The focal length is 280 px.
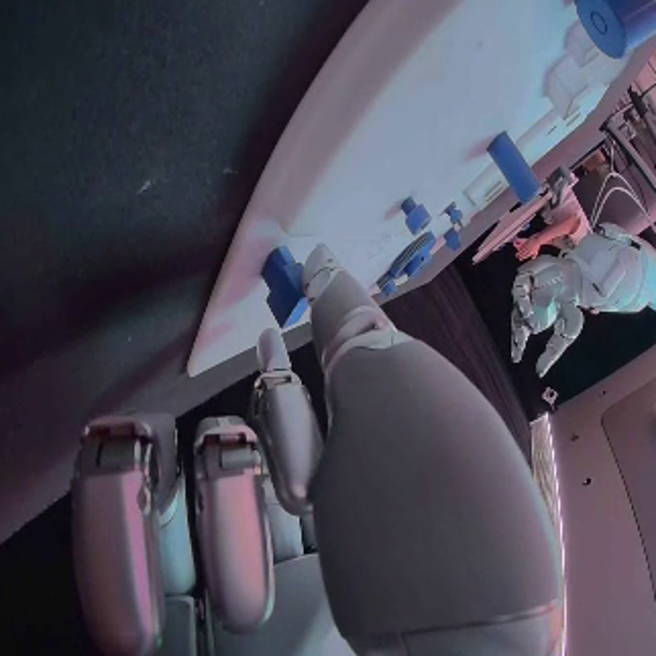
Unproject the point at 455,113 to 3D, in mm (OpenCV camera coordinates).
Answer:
(50, -73, 96)

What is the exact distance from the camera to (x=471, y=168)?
16.8 cm

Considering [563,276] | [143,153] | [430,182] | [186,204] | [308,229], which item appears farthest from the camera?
[563,276]

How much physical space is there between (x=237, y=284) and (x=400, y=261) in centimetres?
20.1

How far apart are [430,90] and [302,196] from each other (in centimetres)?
5.2

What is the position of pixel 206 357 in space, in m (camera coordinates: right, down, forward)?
(-0.080, 0.014, 0.172)

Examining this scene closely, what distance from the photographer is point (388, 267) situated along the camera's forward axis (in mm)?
295

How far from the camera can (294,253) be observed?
0.456 feet

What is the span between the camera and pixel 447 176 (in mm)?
154

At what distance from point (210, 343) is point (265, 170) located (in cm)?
9.9

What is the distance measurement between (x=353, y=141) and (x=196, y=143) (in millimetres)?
46

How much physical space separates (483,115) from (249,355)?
0.227 m

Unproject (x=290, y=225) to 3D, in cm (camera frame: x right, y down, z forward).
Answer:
(-1.4, -3.1, 10.1)

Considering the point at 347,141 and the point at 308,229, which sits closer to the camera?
the point at 347,141

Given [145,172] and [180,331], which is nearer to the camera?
[145,172]

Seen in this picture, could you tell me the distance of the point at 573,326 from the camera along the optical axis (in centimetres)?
28.1

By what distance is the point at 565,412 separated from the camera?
1923 millimetres

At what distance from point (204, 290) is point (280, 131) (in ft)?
0.223

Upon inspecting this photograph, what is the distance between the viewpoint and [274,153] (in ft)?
0.294

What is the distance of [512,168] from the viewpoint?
0.135 metres

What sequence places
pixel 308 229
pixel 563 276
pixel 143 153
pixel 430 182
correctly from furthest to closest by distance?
pixel 563 276
pixel 430 182
pixel 308 229
pixel 143 153

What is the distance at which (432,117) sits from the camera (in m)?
0.091

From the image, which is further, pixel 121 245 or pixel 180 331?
pixel 180 331
